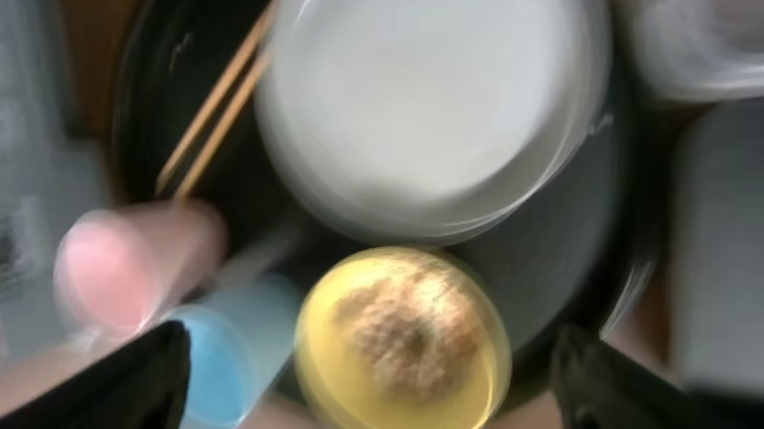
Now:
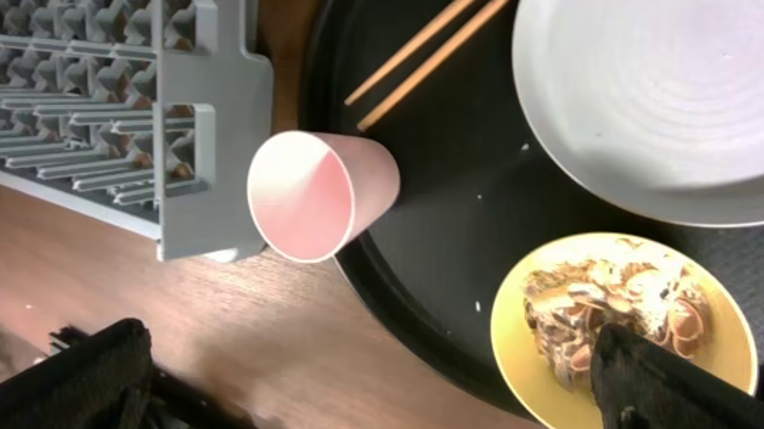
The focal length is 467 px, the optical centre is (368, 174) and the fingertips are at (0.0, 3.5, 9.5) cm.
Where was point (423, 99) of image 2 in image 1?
[224, 159]
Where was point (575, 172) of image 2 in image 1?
[347, 212]
